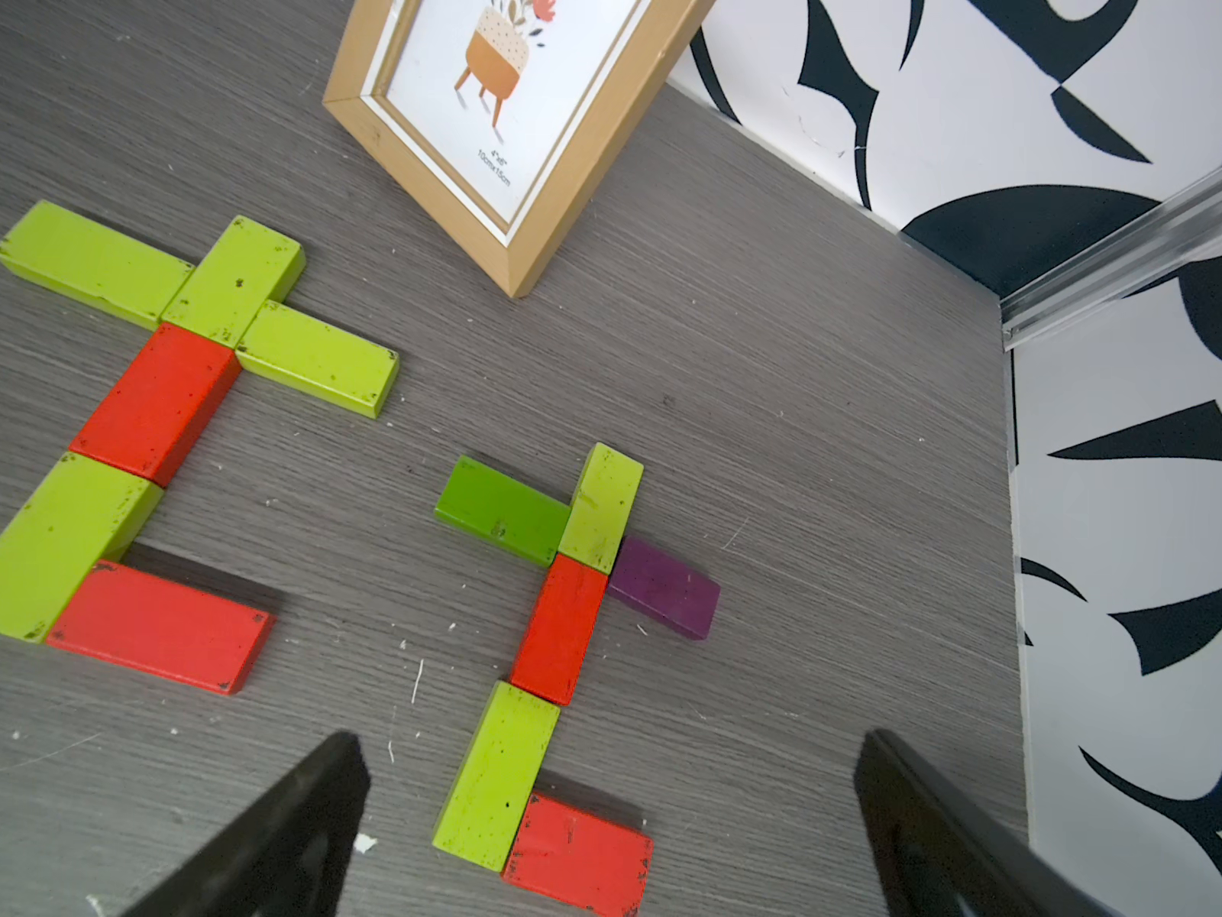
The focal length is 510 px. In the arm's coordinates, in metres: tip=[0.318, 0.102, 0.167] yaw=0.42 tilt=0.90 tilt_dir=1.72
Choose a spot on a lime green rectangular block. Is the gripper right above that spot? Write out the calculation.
Lime green rectangular block: at (482, 813)
Going straight down, the gripper lands at: (517, 719)
Offset right in the image ~ -0.011 m
Offset up in the image ~ -0.031 m
Image right, in the arm's axes = (cos(yaw), sin(yaw)) = (cos(0.42), sin(0.42)) = (0.913, 0.408)
Image up, in the arm's axes = (-sin(yaw), cos(yaw)) = (-0.408, 0.913)
Move = offset right * image right + offset up * image up = -0.011 * (0.913, 0.408) + (-0.031) * (-0.408, 0.913) = (0.003, -0.033) m
Goal = tip + move = (0.318, 0.102) + (0.003, -0.033) = (0.321, 0.069) m
Distance to move = sqrt(0.003**2 + (-0.033)**2) = 0.033 m
Lined up (within 0.02 m)? 0.033 >= 0.02, so no
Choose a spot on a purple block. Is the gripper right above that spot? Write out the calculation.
Purple block: at (655, 581)
Going straight down, the gripper lands at: (517, 719)
Offset right in the image ~ 0.065 m
Offset up in the image ~ 0.060 m
Image right, in the arm's axes = (cos(yaw), sin(yaw)) = (cos(0.42), sin(0.42)) = (0.913, 0.408)
Image up, in the arm's axes = (-sin(yaw), cos(yaw)) = (-0.408, 0.913)
Move = offset right * image right + offset up * image up = 0.065 * (0.913, 0.408) + 0.060 * (-0.408, 0.913) = (0.035, 0.081) m
Goal = tip + move = (0.318, 0.102) + (0.035, 0.081) = (0.353, 0.183) m
Distance to move = sqrt(0.035**2 + 0.081**2) = 0.088 m
Lined up (within 0.02 m)? 0.088 >= 0.02, so no
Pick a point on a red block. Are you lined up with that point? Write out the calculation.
Red block: at (140, 622)
Going straight down, the gripper lands at: (517, 719)
Offset right in the image ~ -0.140 m
Offset up in the image ~ 0.031 m
Image right, in the arm's axes = (cos(yaw), sin(yaw)) = (cos(0.42), sin(0.42)) = (0.913, 0.408)
Image up, in the arm's axes = (-sin(yaw), cos(yaw)) = (-0.408, 0.913)
Move = offset right * image right + offset up * image up = -0.140 * (0.913, 0.408) + 0.031 * (-0.408, 0.913) = (-0.140, -0.029) m
Goal = tip + move = (0.318, 0.102) + (-0.140, -0.029) = (0.178, 0.073) m
Distance to move = sqrt((-0.140)**2 + (-0.029)**2) = 0.143 m
Lined up (within 0.02 m)? 0.143 >= 0.02, so no
